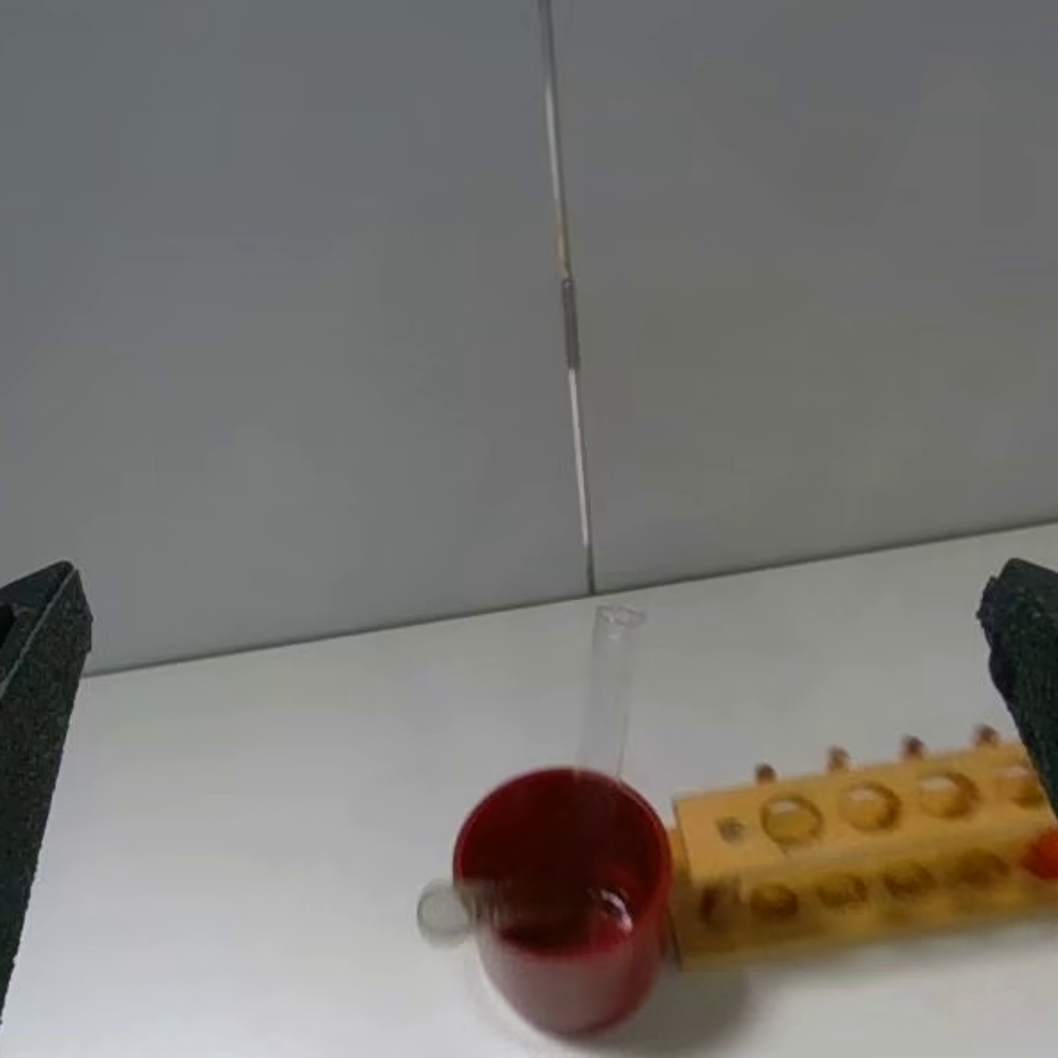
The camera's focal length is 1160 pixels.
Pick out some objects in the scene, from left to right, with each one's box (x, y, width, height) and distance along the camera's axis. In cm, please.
- red cup: [453, 768, 218, 267]; 50.0 cm
- clear test tube: [576, 603, 68, 176]; 58.5 cm

